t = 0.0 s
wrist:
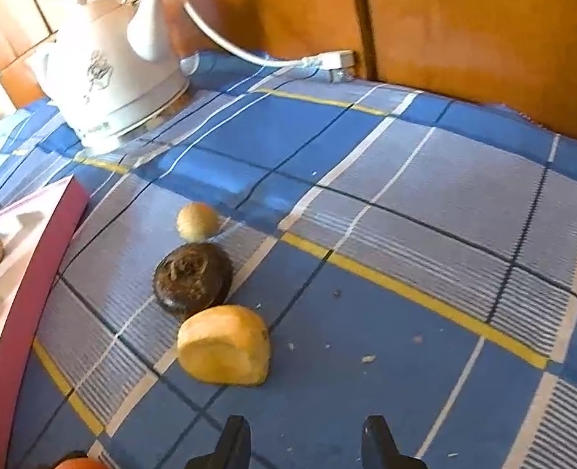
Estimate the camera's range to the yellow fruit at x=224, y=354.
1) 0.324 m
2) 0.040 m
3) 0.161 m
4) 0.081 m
3)
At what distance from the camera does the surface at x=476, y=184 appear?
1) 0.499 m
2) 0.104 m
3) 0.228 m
3)
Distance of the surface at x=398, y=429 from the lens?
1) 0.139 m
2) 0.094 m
1)
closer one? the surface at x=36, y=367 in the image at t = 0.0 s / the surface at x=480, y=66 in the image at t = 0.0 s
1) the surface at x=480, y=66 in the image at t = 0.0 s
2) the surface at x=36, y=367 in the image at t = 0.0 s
2)
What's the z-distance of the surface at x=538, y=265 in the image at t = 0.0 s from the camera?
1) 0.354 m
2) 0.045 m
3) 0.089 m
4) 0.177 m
4)
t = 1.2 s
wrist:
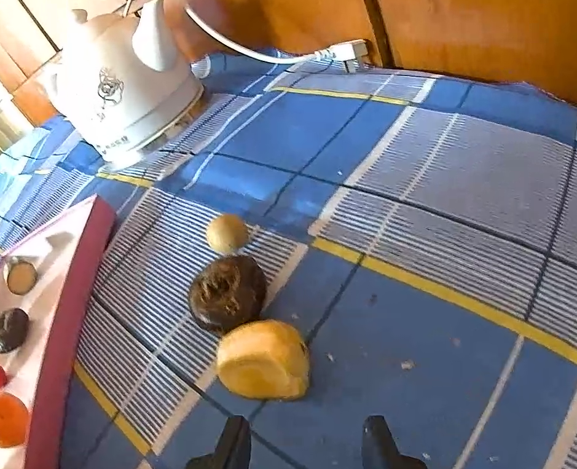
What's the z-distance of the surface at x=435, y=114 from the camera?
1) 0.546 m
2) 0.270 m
2)
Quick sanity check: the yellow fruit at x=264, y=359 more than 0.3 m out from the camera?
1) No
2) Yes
1)
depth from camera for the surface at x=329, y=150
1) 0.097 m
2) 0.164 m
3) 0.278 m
3)
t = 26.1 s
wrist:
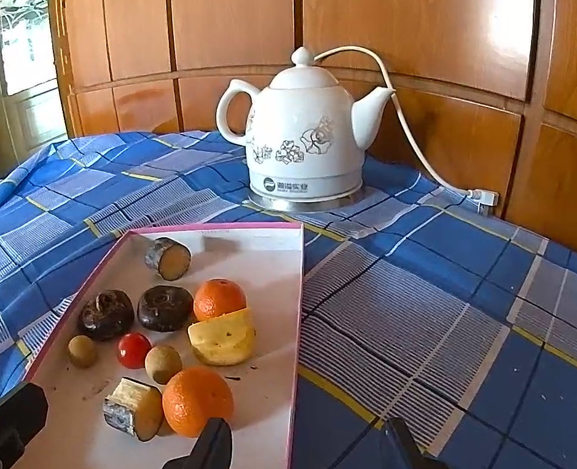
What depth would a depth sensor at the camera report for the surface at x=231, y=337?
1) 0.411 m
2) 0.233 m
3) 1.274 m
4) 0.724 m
2)
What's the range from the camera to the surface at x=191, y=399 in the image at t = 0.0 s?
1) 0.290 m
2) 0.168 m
2)
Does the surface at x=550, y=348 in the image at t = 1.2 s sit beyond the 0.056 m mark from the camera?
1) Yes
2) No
1)
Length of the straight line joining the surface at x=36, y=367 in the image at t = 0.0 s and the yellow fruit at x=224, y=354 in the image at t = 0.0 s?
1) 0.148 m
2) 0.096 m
1)
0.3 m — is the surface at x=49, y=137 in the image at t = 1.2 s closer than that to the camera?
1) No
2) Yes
1)
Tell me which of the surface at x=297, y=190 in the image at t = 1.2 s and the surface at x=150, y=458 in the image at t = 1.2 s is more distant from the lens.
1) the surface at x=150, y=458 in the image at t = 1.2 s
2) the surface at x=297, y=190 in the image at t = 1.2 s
2)
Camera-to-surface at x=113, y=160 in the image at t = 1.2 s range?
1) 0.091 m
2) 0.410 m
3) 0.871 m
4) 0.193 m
2)
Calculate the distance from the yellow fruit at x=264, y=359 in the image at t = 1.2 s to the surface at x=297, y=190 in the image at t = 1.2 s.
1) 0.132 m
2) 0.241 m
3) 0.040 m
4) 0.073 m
1)
